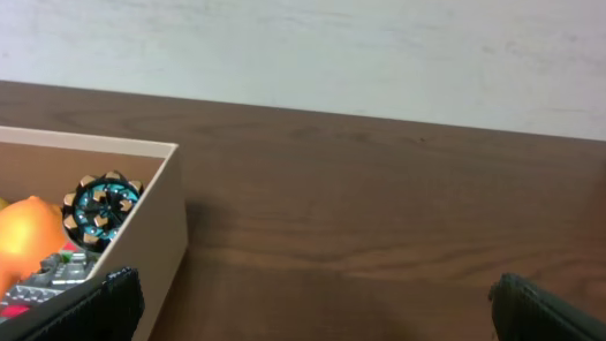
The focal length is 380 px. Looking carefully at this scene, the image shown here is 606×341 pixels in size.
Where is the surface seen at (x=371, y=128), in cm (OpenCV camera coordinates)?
(10.5, -6.4, 56.7)

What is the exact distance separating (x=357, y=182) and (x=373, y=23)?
0.820 feet

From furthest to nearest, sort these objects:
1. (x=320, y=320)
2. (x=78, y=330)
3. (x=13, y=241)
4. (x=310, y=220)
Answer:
(x=310, y=220) > (x=320, y=320) > (x=13, y=241) > (x=78, y=330)

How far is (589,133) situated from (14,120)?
0.869 meters

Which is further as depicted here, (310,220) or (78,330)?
(310,220)

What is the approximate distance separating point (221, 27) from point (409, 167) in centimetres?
33.7

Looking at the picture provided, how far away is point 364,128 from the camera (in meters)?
0.565

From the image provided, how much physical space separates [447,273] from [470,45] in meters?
0.372

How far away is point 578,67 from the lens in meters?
0.552

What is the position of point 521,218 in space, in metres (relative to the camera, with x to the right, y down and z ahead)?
(0.241, 0.053, 0.405)

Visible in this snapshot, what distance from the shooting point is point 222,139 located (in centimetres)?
50.0

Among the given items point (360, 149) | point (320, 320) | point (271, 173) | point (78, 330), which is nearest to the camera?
point (78, 330)

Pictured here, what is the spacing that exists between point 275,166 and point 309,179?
4.6 cm

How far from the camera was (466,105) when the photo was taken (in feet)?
1.948

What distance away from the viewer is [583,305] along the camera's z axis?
0.308 metres

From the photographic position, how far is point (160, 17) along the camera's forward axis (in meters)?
0.545

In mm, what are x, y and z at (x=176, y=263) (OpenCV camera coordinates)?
(-100, 74, 301)

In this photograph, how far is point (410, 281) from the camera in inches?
12.50

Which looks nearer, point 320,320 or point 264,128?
point 320,320

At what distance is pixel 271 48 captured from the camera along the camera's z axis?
56.2 centimetres

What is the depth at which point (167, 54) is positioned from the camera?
0.574 meters

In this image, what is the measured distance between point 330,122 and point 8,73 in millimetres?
522
